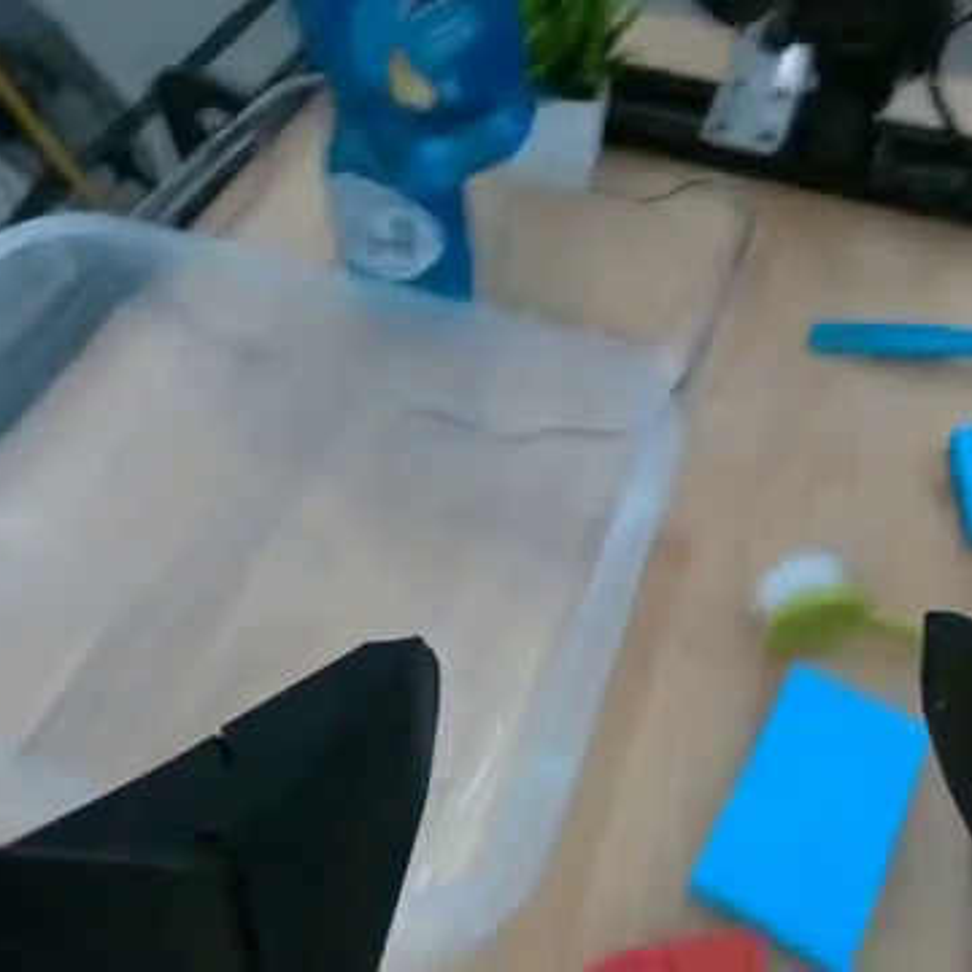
**Question:** Which way, left or right, would I slide the gripper in a photo edit to move it away from the blue bottle located at column 417, row 58?
**Answer:** Right.

**Question:** From the camera's view, is it untrue that the sponge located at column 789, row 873 is not to the right of the blue bottle located at column 417, row 58?
**Answer:** Yes.

